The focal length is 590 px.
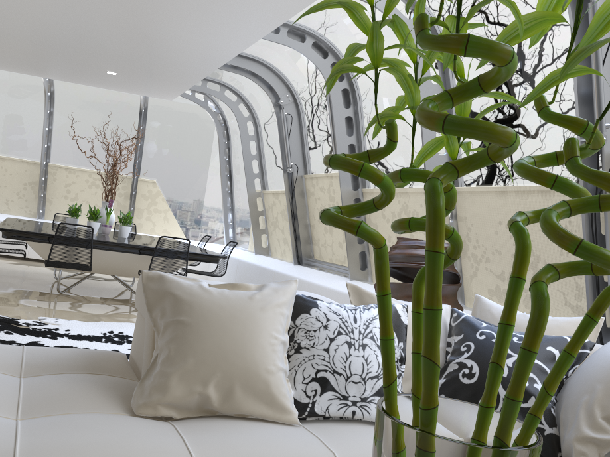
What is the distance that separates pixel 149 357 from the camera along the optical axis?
231 centimetres

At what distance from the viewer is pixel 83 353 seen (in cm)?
254

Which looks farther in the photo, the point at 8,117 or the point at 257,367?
the point at 8,117

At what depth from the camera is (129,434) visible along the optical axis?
1714 mm

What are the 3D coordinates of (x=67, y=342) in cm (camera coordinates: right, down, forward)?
(-190, 91, 466)

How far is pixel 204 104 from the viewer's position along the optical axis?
985 centimetres

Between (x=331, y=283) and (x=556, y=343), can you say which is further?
(x=331, y=283)

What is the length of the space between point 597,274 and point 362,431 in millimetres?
1544

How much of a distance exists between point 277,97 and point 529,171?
706 cm

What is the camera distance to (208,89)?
8822mm

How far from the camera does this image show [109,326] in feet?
18.1

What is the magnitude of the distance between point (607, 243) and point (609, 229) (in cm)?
9

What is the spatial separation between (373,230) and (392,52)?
16.8 ft

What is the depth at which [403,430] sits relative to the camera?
0.68 m

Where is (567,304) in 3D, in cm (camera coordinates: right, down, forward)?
(183, 53, 413)

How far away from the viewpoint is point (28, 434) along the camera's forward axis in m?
1.62

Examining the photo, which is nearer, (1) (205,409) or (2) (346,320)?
(1) (205,409)

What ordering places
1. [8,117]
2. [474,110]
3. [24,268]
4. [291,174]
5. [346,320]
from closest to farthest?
[346,320]
[474,110]
[291,174]
[24,268]
[8,117]

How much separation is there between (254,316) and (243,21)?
3706 mm

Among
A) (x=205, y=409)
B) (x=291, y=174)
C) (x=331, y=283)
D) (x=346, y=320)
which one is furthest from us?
(x=291, y=174)

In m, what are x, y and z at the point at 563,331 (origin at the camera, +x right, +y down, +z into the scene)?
(1.13, 0.45, 2.58)

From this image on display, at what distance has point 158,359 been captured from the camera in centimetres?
207

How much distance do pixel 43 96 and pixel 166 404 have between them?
937 centimetres
